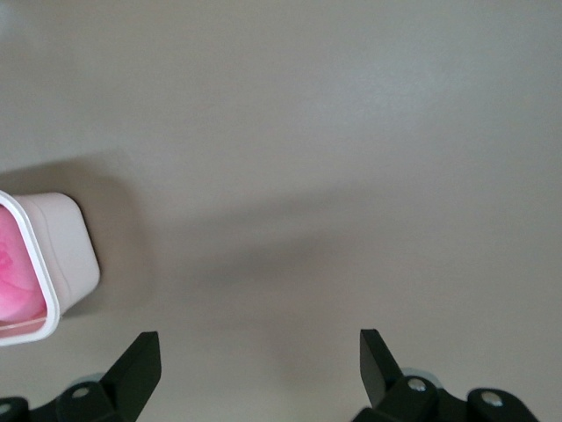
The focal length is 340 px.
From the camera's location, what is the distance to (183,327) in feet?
2.078

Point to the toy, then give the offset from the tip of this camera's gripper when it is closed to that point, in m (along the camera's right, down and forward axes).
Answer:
(18,273), offset (-0.376, 0.030, 0.327)

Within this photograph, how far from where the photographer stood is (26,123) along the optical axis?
1.958ft

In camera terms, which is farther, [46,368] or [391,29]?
[46,368]

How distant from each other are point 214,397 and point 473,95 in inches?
26.98

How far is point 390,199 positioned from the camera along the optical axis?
52.3 centimetres

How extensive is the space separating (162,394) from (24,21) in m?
0.714

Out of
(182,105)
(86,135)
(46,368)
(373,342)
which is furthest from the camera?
(46,368)

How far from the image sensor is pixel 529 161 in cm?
48.0

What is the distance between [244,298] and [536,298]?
46.6 cm

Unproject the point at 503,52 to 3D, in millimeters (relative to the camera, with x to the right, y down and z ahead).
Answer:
(300, -218, 458)

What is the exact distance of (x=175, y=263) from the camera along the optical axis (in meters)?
0.608

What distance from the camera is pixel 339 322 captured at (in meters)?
0.580

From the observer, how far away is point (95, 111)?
0.572 meters

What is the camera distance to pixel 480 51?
1.517 ft

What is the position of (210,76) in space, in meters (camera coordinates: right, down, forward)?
(-0.114, -0.213, 0.529)

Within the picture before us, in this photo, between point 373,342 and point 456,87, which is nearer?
point 373,342

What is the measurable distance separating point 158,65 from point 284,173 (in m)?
0.265
